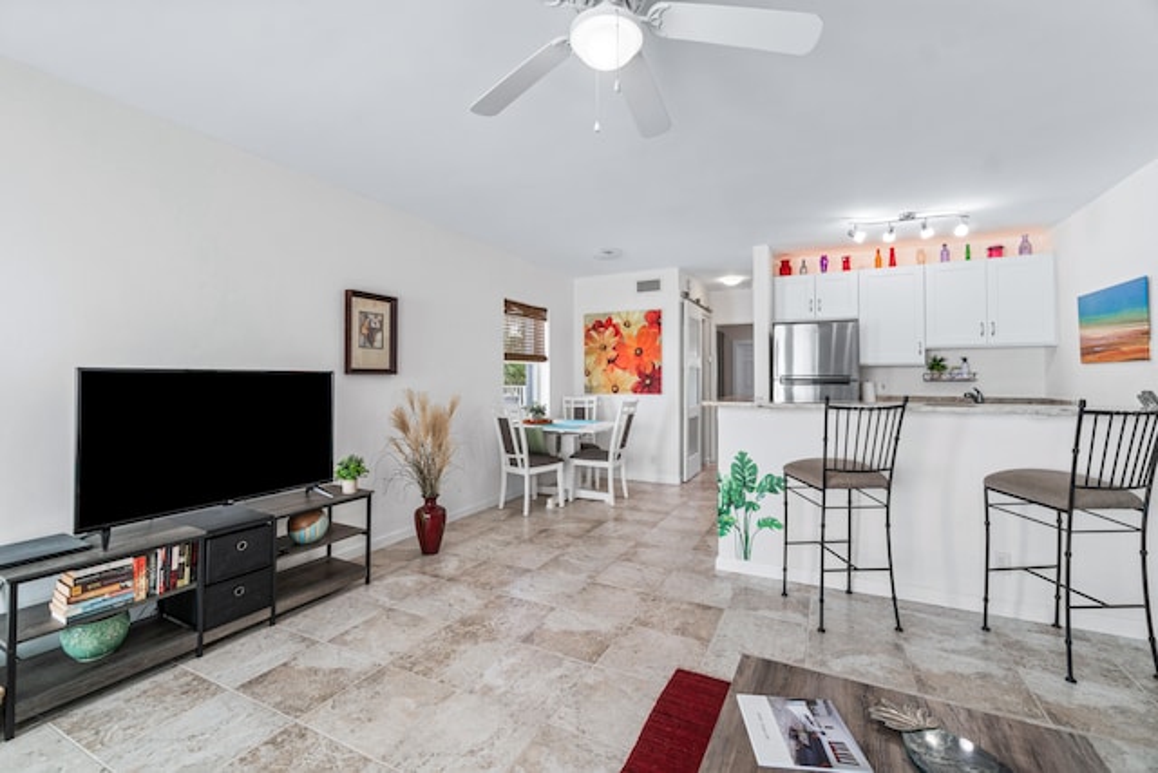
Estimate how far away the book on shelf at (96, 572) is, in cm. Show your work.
Endpoints: (58, 581), (133, 563)
Actual size: about 30.6 cm
Apparent size = sqrt((133 - 58)^2 + (581 - 563)^2) = 77 px
Focal length: about 510 px
Depth = focal length * actual size / apparent size = 510 * 30.6 / 77 = 202.7 cm
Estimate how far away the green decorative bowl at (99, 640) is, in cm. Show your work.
Endpoints: (59, 643), (130, 623)
Actual size: about 30.1 cm
Apparent size = sqrt((130 - 59)^2 + (643 - 623)^2) = 74 px
Depth = focal length * actual size / apparent size = 510 * 30.1 / 74 = 207.4 cm
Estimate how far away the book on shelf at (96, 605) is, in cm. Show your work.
Endpoints: (48, 605), (132, 601)
Actual size: about 33.0 cm
Apparent size = sqrt((132 - 48)^2 + (605 - 601)^2) = 84 px
Depth = focal length * actual size / apparent size = 510 * 33.0 / 84 = 200.4 cm
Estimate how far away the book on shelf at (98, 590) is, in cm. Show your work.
Endpoints: (54, 591), (133, 588)
Actual size: about 31.3 cm
Apparent size = sqrt((133 - 54)^2 + (591 - 588)^2) = 79 px
Depth = focal length * actual size / apparent size = 510 * 31.3 / 79 = 202.1 cm
